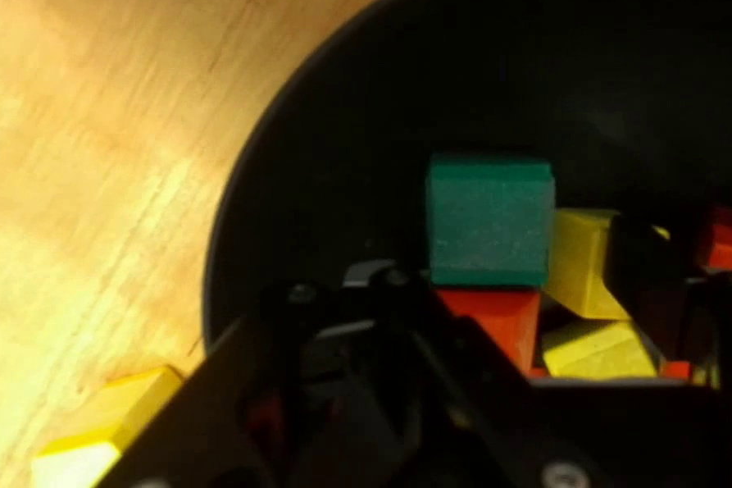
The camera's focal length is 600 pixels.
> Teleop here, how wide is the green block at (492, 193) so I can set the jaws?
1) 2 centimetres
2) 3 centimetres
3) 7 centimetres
2) 3 centimetres
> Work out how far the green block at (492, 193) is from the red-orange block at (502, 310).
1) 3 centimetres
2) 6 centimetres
1) 3 centimetres
